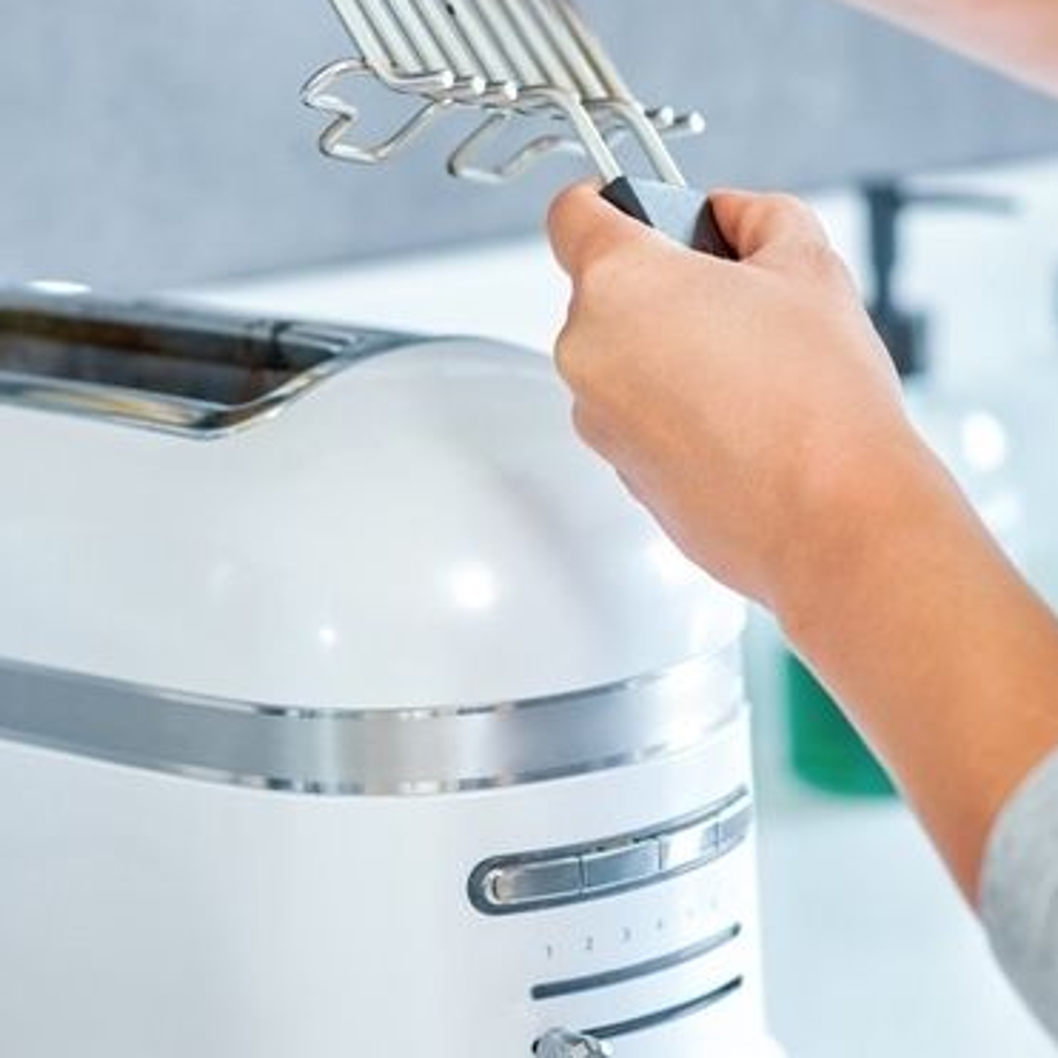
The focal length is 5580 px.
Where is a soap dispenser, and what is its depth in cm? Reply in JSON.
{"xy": [948, 434], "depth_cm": 183.1}
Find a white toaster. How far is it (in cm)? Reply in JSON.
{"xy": [238, 785], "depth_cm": 134.7}
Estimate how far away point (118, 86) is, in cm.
176.3
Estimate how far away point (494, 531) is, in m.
1.354
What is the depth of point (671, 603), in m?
1.375
